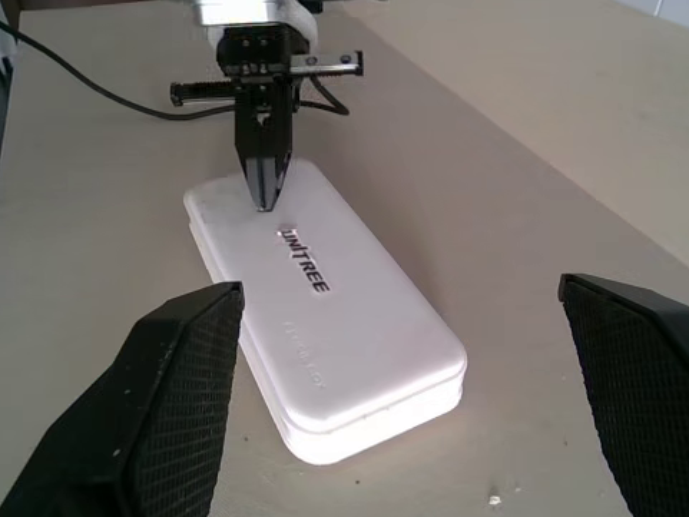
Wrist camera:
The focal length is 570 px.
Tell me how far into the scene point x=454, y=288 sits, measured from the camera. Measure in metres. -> 0.316 m
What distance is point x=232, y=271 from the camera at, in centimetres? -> 29.3 cm
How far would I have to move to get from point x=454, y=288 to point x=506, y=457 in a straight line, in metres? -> 0.102 m
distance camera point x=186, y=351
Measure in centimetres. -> 7.4 cm
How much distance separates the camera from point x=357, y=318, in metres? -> 0.264 m
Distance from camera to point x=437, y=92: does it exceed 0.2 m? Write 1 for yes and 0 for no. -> 1
